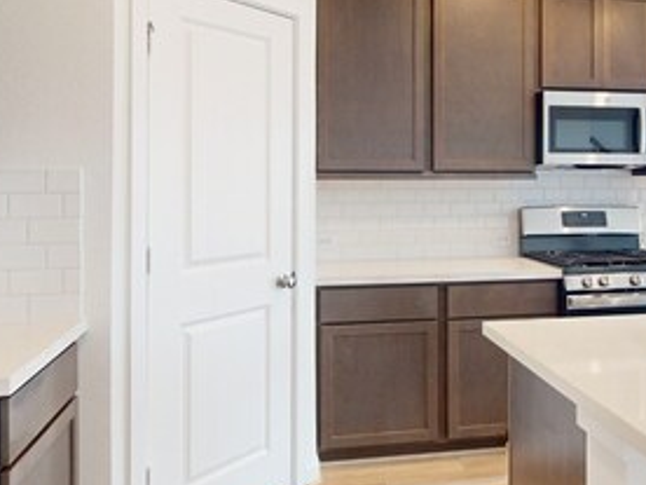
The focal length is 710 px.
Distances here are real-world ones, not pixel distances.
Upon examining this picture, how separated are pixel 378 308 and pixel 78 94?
164 centimetres

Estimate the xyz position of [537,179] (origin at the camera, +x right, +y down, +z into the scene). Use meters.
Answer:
(1.23, -0.36, 3.94)

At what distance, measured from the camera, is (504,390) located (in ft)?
11.1

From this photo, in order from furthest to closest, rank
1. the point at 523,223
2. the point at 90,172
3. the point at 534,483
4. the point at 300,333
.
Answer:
the point at 523,223, the point at 300,333, the point at 90,172, the point at 534,483

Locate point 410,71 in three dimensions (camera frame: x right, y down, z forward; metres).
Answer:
(0.45, -0.86, 3.50)

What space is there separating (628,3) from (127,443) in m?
3.19

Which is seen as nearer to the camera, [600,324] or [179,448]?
[600,324]

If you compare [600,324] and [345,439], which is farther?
[345,439]

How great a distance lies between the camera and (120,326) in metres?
2.39

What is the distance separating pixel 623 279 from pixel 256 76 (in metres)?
2.02

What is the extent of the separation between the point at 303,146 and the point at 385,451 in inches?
58.6

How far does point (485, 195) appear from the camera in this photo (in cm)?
393

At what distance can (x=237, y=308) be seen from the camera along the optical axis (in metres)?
2.80

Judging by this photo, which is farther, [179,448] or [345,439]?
[345,439]

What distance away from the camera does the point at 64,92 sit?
2.29m

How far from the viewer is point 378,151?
353 cm

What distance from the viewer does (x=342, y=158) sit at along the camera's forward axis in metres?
3.52

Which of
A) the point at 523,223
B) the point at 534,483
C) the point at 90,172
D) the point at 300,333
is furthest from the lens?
the point at 523,223

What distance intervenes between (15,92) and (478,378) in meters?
2.30

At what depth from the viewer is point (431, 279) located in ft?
10.9

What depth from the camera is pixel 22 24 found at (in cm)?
227

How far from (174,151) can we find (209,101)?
24cm

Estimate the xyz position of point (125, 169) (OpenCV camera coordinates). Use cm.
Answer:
(-61, -24, 235)
